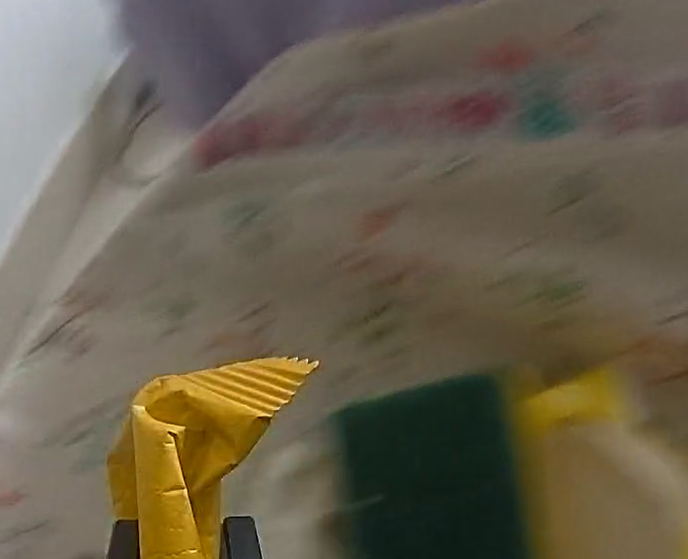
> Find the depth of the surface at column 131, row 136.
115.7 centimetres.
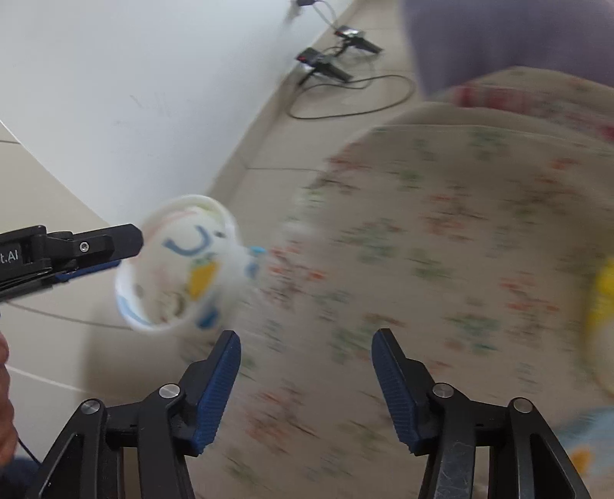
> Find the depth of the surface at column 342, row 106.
88.7 centimetres.
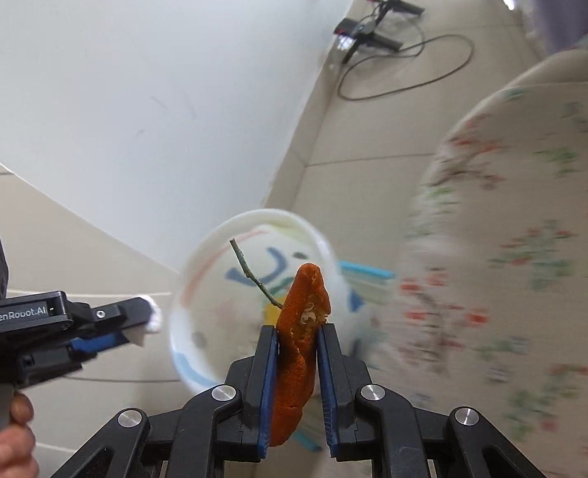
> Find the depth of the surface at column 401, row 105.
71.4 centimetres.
